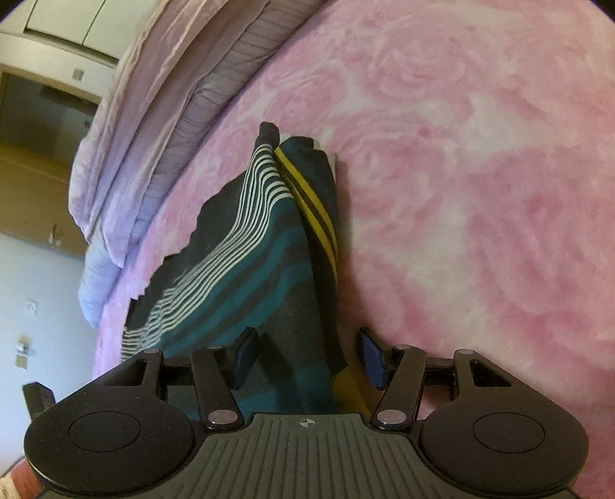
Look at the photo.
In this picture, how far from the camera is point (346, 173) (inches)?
Depth: 7.4 inches.
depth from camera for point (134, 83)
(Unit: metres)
Point (134, 83) sits about 0.342 metres away.
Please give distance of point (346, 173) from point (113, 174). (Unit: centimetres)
Around 54.4 centimetres, point to point.
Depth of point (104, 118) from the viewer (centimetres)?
Roughly 38.2 centimetres.
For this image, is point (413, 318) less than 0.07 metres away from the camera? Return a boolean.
false
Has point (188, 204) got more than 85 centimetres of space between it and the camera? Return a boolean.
false
